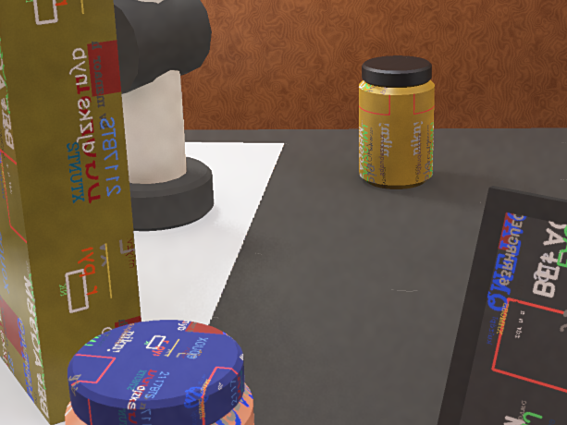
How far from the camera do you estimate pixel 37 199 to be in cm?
55.2

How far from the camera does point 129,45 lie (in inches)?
31.77

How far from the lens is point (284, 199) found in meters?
0.931

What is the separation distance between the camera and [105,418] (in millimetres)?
350

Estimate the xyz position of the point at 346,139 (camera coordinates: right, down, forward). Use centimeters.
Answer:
(6.5, -7.6, 108.9)

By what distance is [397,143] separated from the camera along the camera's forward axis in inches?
36.37

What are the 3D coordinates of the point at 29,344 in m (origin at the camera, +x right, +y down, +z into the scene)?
(-0.144, 0.075, 0.600)

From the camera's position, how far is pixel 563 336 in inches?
14.95

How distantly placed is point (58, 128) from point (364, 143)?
0.438 m

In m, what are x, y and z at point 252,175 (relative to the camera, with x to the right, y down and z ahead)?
(-0.028, -0.035, 0.989)

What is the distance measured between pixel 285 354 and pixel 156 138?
0.858 ft

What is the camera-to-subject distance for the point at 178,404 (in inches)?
13.63

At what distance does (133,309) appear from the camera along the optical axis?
0.603m

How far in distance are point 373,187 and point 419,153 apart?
53 millimetres

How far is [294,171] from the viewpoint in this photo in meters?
1.000

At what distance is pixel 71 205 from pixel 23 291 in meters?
0.061
